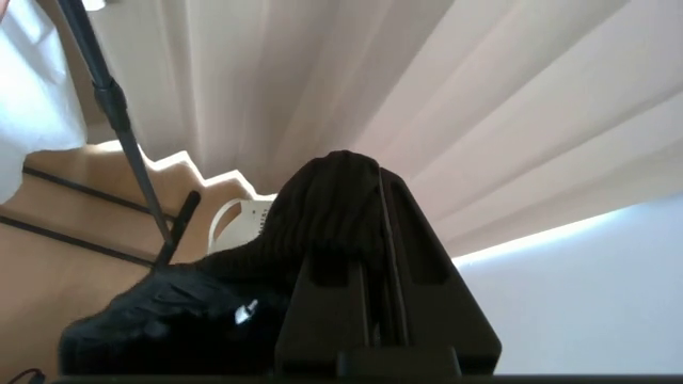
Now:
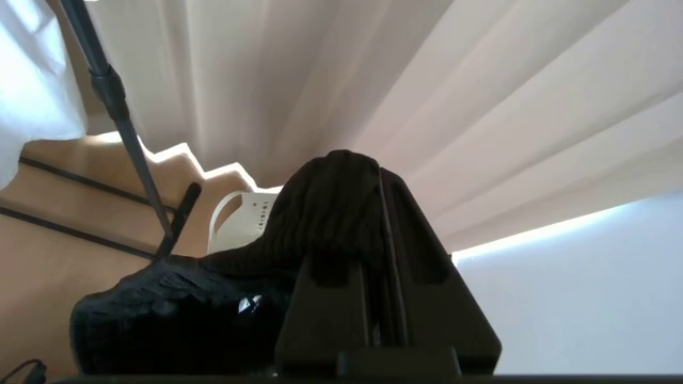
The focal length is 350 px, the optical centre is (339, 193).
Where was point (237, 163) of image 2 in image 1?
[236, 171]
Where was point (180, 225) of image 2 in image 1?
[180, 233]
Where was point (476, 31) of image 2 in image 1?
[472, 37]
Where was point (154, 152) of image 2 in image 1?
[154, 160]
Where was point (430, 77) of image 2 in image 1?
[428, 83]
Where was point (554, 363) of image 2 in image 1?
[557, 368]
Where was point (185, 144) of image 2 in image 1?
[184, 152]
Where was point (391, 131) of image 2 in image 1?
[390, 137]
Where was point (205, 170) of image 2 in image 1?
[205, 177]
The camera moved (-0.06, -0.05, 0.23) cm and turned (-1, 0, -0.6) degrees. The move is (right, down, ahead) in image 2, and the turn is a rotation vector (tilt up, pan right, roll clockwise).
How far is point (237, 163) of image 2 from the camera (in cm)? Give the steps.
Same point in image 1: (236, 171)
Lens distortion: small
Corrected for the turn = (236, 171) rotated by (1, 0, 0.6) degrees = (236, 164)
Parallax in x = 236 - 237 = -1 px, too small to triangulate
Depth by eye: about 131.2 cm
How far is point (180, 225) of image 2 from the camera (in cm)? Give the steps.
Same point in image 1: (180, 233)
Lens distortion: small
Corrected for the turn = (180, 233) rotated by (1, 0, 0.6) degrees = (180, 225)
Parallax in x = 180 - 180 = 0 px, too small to triangulate
Depth by eye: about 117.8 cm
